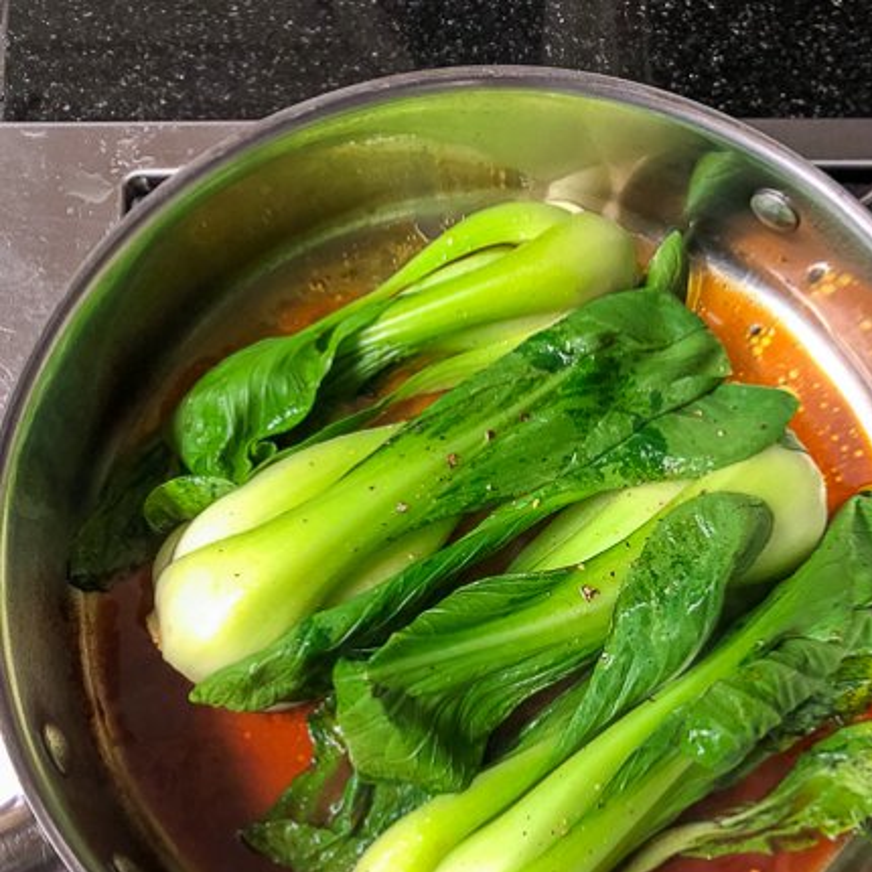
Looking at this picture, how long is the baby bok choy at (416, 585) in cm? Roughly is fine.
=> about 20 centimetres
